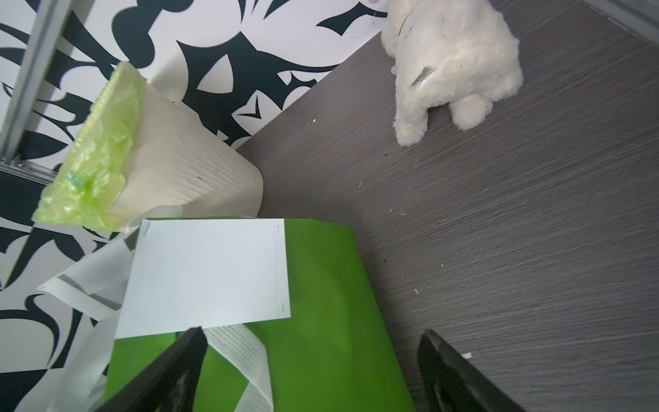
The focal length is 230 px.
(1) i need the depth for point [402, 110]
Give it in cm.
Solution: Around 29.4 cm.
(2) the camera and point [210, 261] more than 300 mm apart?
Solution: No.
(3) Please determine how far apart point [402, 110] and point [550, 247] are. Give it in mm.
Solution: About 204 mm, straight-line.
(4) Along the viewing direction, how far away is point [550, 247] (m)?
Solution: Maybe 0.222 m.
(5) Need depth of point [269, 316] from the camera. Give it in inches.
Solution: I'd say 7.3 in.
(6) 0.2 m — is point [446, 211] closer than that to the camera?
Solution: No.
